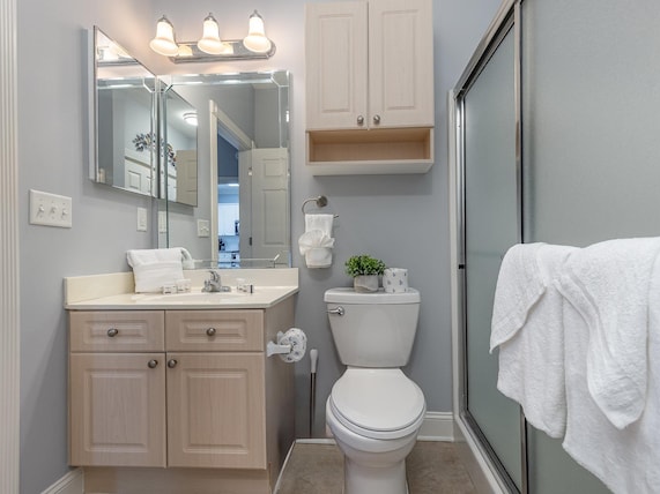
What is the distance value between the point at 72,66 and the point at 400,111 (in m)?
1.35

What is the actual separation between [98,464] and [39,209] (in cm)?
93

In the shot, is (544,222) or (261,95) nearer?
(544,222)

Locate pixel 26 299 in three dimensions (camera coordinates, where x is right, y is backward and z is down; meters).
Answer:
(-0.99, -1.14, 0.17)

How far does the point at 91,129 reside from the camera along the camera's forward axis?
1.41 meters

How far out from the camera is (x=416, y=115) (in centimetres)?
154

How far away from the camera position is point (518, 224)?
1009 millimetres

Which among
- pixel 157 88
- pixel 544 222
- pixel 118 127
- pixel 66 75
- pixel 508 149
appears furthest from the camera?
pixel 157 88

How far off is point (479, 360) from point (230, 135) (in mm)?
1670

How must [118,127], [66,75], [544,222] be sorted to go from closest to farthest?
[544,222], [66,75], [118,127]

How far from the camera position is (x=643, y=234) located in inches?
23.8

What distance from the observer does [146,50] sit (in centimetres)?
184

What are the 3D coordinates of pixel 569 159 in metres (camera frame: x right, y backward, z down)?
(0.58, -0.80, -0.21)

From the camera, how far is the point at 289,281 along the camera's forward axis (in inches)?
70.7

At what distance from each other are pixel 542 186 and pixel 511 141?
26 cm

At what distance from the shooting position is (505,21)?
42.5 inches

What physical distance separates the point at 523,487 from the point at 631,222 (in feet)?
2.72

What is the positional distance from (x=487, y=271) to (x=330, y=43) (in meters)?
1.24

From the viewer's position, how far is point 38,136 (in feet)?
3.95

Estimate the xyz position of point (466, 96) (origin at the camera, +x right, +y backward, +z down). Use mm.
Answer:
(653, -1591, -719)

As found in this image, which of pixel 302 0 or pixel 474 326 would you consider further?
pixel 302 0

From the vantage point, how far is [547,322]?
0.69 meters

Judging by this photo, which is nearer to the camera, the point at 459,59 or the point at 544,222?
the point at 544,222
